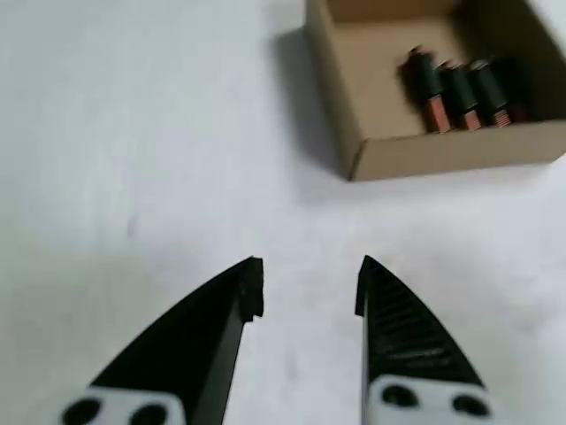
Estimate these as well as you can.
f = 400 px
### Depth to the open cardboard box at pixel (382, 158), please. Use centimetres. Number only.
24.1

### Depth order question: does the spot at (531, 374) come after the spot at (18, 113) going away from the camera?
no

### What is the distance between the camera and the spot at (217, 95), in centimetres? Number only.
29.2

